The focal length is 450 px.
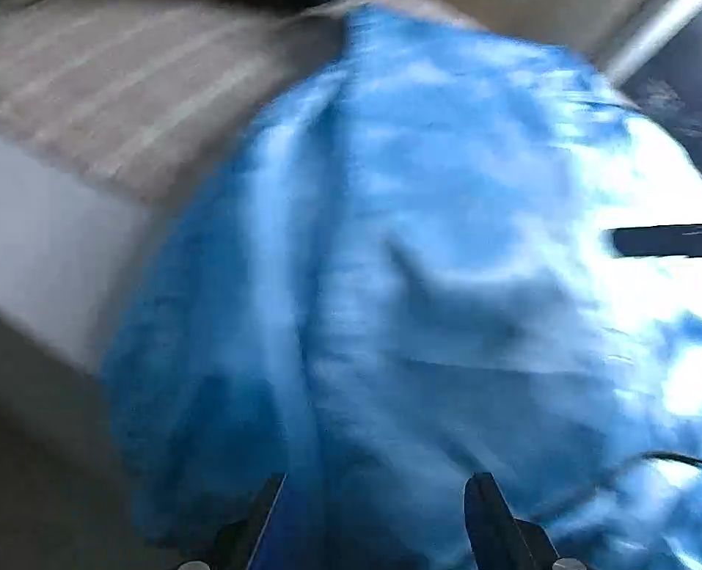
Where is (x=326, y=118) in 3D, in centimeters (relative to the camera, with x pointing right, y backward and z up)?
(-1.4, -23.5, 9.1)

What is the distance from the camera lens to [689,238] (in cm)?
20.8

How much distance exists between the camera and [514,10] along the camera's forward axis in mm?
518

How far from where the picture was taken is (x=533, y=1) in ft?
1.65

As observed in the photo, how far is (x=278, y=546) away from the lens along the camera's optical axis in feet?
0.30

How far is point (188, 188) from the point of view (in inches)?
9.12

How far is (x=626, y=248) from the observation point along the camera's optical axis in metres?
0.25

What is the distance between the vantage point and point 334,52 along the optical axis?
389 millimetres

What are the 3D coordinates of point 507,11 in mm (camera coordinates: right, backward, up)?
(203, -521, 392)

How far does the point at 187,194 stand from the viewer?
9.05 inches

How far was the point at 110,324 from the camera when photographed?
0.577 feet

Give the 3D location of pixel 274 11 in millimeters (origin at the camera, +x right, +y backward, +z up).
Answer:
(-81, -399, 284)
